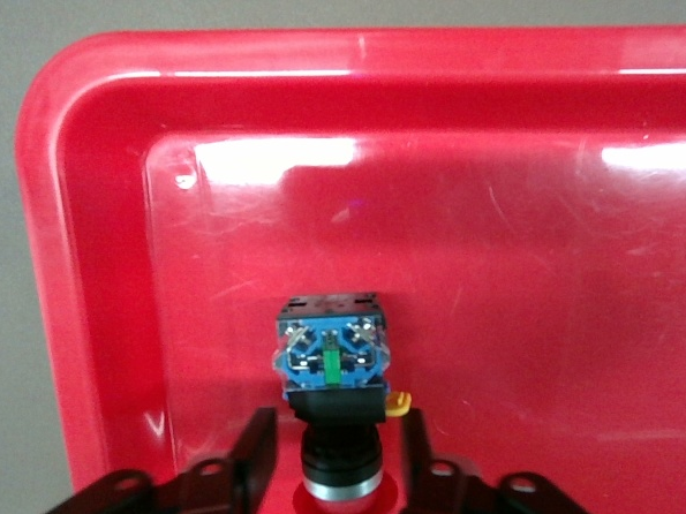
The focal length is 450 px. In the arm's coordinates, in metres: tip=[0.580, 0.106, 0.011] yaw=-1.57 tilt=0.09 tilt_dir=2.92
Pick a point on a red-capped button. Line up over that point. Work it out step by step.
Red-capped button: at (334, 370)
Going straight down, the gripper lands at: (337, 450)
Gap right in the picture ≈ 0.002 m
Gap up in the picture ≈ 0.037 m
Picture right, in the arm's axes = (cos(yaw), sin(yaw)) = (cos(-1.57), sin(-1.57)) = (0.001, -1.000)
Picture up, in the arm's axes = (-sin(yaw), cos(yaw)) = (1.000, 0.001)
Move = gap right × picture right + gap up × picture up = 0.002 × (0.001, -1.000) + 0.037 × (1.000, 0.001) = (0.037, -0.002) m
Goal = tip + move = (0.580, 0.106) + (0.037, -0.002) = (0.617, 0.104) m
Distance to move = √(0.037² + (-0.002)²) = 0.037 m
Lined up to begin with (within 0.02 m)? 0.037 ≥ 0.02, so no
